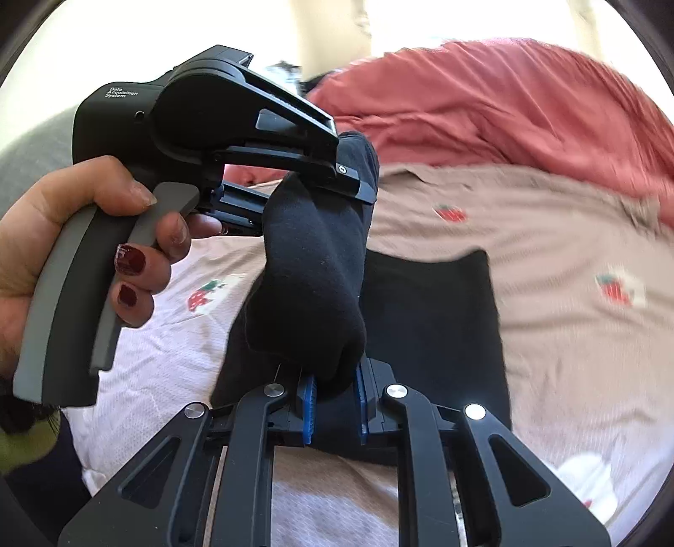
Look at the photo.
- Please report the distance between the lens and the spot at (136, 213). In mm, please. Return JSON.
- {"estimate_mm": 75}
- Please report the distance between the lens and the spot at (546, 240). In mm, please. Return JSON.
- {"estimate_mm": 282}
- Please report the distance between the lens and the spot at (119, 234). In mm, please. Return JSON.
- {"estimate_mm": 71}
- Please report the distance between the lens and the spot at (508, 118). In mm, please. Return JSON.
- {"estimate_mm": 391}
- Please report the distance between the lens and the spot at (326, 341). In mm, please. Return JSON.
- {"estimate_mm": 87}
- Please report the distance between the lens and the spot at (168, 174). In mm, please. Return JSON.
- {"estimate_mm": 86}
